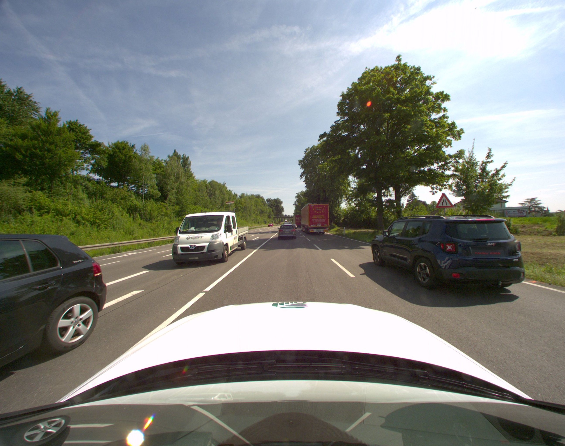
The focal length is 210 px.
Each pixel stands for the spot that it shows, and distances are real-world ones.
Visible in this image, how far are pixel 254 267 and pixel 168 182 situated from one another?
38.9 meters

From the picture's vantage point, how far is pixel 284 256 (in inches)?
386

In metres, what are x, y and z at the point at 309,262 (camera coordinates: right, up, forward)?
(0.88, -1.55, 8.08)

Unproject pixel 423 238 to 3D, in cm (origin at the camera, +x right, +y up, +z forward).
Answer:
(319, -39, 493)

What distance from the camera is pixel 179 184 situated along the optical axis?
43253 mm

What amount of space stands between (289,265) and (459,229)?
199 inches

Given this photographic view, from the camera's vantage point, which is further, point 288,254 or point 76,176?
point 76,176

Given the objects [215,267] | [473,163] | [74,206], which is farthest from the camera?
[74,206]

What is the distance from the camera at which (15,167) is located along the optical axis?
20.0 meters

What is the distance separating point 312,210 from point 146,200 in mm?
29150

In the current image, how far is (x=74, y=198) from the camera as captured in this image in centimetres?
2615

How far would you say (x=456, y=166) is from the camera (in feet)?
58.4

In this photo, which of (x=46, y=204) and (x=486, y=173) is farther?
(x=46, y=204)

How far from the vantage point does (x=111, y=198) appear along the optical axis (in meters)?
28.7

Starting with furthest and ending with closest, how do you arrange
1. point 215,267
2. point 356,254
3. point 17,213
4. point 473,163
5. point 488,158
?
point 17,213
point 488,158
point 473,163
point 356,254
point 215,267

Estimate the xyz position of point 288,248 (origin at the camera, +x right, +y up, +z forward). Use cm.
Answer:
(14, -162, 1299)

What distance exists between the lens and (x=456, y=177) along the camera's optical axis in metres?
17.8

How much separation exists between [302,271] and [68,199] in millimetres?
31747

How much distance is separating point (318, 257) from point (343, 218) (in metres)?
35.6

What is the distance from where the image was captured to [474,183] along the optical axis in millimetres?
15417

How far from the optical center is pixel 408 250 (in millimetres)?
5358

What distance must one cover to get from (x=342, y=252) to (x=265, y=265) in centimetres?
451

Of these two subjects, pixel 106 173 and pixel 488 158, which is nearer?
pixel 488 158
